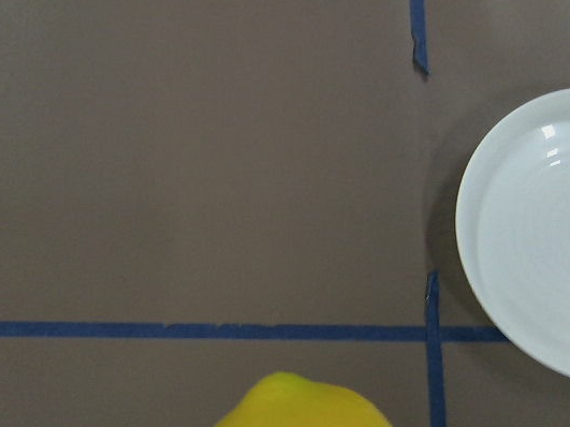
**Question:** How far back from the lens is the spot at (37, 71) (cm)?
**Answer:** Approximately 34.4 cm.

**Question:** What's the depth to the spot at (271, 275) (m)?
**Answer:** Estimated at 0.323 m.

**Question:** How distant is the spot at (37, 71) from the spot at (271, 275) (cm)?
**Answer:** Approximately 21.6 cm.

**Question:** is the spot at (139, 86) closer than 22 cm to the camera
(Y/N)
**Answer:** N.

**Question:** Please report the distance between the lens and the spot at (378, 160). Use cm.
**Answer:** Maybe 33.5 cm.

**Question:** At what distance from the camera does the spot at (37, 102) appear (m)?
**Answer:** The depth is 0.340 m.

